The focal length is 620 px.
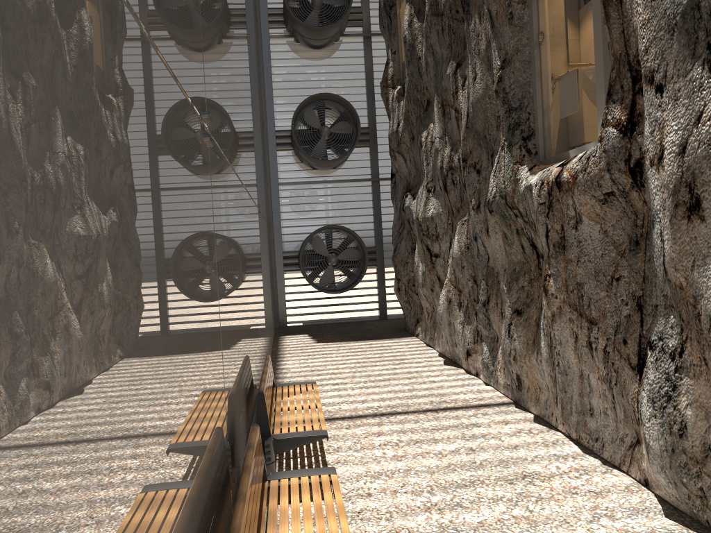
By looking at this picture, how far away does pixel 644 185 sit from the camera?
433 cm

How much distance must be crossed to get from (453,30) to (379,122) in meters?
7.07

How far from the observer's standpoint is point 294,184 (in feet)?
50.3

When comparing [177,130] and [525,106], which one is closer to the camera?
[177,130]

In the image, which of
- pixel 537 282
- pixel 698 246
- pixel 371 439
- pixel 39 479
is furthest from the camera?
pixel 537 282

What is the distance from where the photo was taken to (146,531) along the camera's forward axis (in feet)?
4.86

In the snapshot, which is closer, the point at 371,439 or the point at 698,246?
the point at 698,246

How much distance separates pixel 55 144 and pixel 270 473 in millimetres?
3284

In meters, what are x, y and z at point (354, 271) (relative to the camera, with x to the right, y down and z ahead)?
(-0.03, 0.12, 15.82)

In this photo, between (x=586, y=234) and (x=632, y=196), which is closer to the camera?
(x=632, y=196)

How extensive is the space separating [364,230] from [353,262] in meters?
1.33

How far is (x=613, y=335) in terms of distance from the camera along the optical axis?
4766mm

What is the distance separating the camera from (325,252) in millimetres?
14775

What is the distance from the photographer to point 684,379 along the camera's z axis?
385 centimetres

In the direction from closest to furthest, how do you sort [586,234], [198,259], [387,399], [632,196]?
[198,259]
[632,196]
[586,234]
[387,399]

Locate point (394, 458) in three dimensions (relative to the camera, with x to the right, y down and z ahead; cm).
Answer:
(34, 168, 539)

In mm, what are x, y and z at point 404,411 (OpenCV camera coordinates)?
(549, 1625, 6911)

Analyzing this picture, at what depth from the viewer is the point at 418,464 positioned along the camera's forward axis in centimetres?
520

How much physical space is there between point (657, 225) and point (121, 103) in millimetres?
3568

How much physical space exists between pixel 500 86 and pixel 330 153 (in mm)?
8333

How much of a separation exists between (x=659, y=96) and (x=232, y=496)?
3534mm

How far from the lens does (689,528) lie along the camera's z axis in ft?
12.5

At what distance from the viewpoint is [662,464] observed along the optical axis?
13.1 feet
